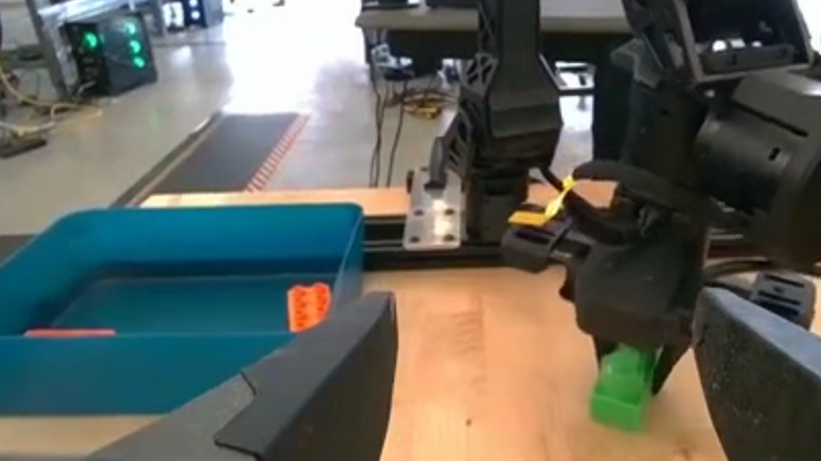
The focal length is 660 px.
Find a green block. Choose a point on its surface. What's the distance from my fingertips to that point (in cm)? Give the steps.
Where the fingertips would meet: at (542, 332), depth ≈ 11.0 cm
Green block: at (623, 386), depth ≈ 40.1 cm
Forward = object depth - fingertip depth = 40.1 - 11.0 = 29.1 cm
Right of the fingertips ≈ 7.6 cm
Down from the fingertips ≈ 8.4 cm
Total distance = √(forward² + right² + down²) = √(29.1² + 7.6² + 8.4²) = 31.2 cm
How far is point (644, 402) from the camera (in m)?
0.403
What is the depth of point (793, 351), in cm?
8.0
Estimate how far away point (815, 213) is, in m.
0.274
